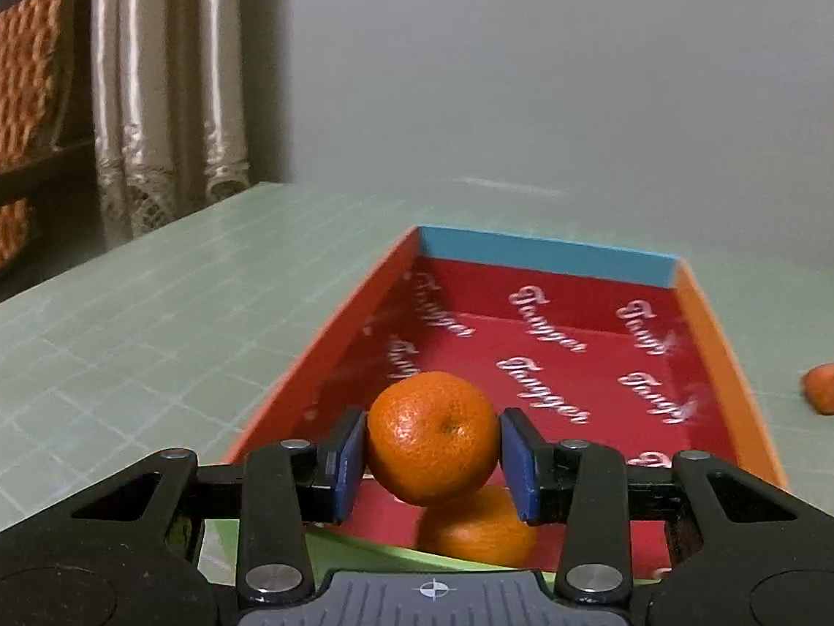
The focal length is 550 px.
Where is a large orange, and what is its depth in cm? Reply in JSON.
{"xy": [433, 428], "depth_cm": 13.1}
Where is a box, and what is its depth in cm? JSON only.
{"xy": [607, 343], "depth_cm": 32.6}
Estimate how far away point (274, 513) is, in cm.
7.6
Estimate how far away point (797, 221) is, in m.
0.50
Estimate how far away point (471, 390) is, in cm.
14.2
